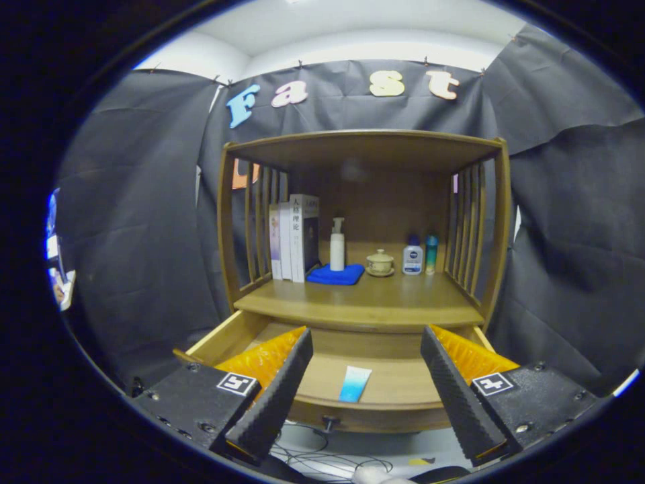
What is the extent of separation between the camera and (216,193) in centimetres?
113.6

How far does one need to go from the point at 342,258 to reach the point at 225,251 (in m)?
0.372

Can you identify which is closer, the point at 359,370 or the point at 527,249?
the point at 359,370

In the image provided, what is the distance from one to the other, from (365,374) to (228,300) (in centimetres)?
34.2

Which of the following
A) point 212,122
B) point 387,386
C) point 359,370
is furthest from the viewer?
point 212,122

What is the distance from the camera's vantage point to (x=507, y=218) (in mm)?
262

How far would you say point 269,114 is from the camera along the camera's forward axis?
105.0cm

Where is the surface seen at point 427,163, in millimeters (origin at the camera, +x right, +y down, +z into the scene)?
(263, -240, 483)

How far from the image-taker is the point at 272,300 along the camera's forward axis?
0.480 metres

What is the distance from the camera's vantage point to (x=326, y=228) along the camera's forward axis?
0.724 meters

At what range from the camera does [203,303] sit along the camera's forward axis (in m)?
1.226

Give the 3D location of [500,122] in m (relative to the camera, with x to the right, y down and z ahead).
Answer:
(0.860, -0.746, 0.646)

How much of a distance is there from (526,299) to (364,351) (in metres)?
0.757

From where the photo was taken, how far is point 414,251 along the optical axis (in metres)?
0.613

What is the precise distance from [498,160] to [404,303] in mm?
398

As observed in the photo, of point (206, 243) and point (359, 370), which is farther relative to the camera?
point (206, 243)

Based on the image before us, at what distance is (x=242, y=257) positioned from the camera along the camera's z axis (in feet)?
3.908

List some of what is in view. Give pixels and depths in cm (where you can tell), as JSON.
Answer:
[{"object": "top shelf", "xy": [365, 144], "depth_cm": 38.2}, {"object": "white pump bottle", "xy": [337, 245], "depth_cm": 67.2}, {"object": "small white-and-blue tube", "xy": [355, 384], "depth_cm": 31.3}, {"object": "small dark knob", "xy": [330, 423]}, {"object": "small lidded cup", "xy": [379, 263], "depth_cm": 61.7}, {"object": "blue cloth", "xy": [338, 277], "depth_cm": 59.5}]
